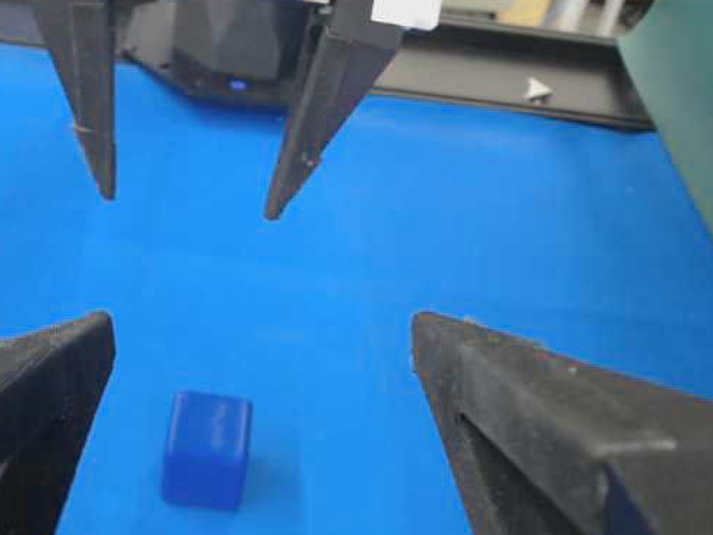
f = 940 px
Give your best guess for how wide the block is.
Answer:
37mm.
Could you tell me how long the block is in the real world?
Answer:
54mm.
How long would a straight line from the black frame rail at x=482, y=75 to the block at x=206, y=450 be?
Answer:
526mm.
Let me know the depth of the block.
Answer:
422mm.
